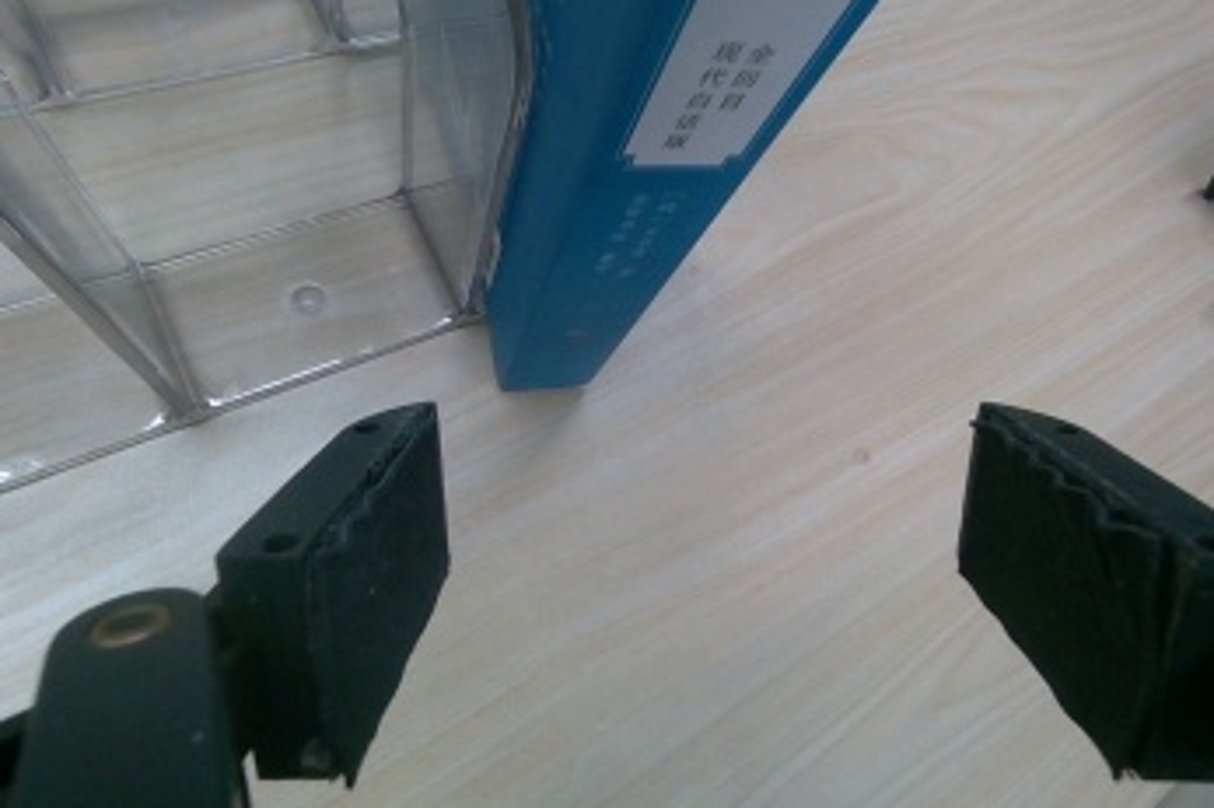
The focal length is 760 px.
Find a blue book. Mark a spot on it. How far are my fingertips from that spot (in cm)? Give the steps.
Where the fingertips would meet: pixel (695, 453), depth ≈ 11.4 cm
Blue book: pixel (676, 64), depth ≈ 9.5 cm
Forward = object depth - fingertip depth = 9.5 - 11.4 = -1.9 cm
Right of the fingertips ≈ -0.4 cm
Down from the fingertips ≈ -5.0 cm
Total distance = √(forward² + right² + down²) = √((-1.9)² + (-0.4)² + (-5.0)²) = 5.4 cm
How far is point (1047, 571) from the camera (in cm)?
8.2
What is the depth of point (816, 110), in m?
0.296
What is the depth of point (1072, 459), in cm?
8.1
